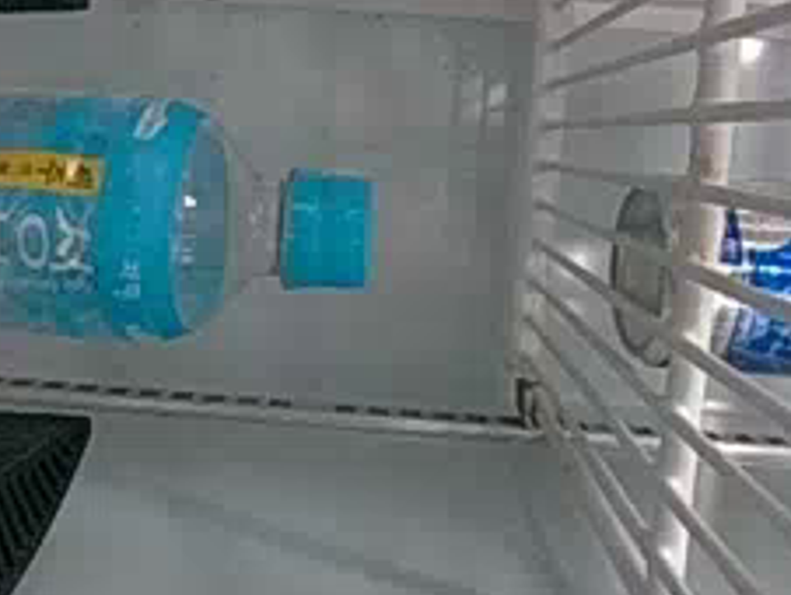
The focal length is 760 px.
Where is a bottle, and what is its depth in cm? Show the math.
Position in the image: (75, 218)
Edge pixels: (41, 332), (56, 94)
Span in pixels = √((56 - 41)² + (332 - 94)²) = 238 px
Real span ≈ 5.9 cm
Depth = focal length × real span / span in pixels = 760 × 5.9 / 238 = 18.8 cm
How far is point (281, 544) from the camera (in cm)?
22.2
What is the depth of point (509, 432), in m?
0.312
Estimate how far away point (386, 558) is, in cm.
21.8
